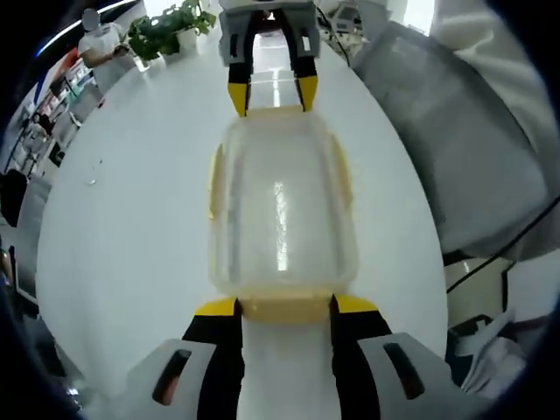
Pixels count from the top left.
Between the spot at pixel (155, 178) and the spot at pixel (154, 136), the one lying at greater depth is the spot at pixel (154, 136).
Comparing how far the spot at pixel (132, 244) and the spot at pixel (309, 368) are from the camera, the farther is the spot at pixel (132, 244).
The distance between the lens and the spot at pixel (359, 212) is 18.6 cm.
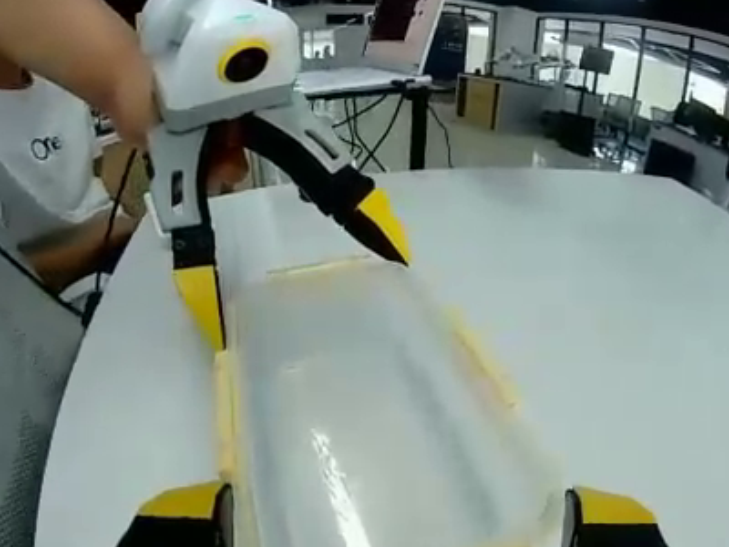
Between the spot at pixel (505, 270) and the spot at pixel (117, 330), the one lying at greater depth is the spot at pixel (505, 270).
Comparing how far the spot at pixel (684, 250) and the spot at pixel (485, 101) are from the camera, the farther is the spot at pixel (485, 101).
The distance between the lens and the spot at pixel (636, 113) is 389.8 cm.
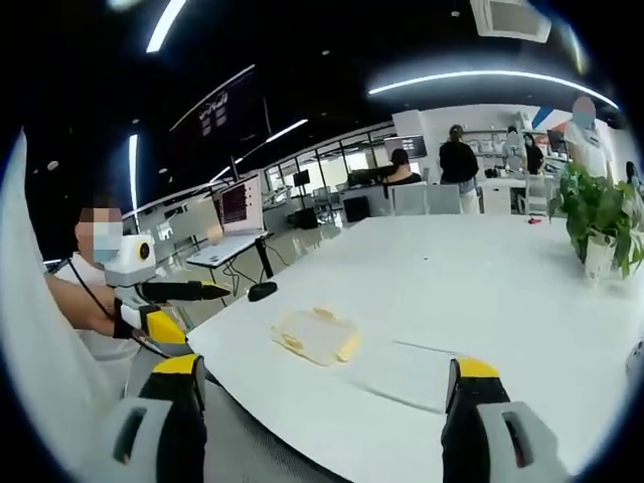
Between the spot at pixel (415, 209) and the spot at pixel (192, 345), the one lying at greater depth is the spot at pixel (415, 209).
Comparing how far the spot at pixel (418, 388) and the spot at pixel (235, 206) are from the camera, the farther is the spot at pixel (235, 206).
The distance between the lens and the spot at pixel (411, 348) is 31.1 cm.
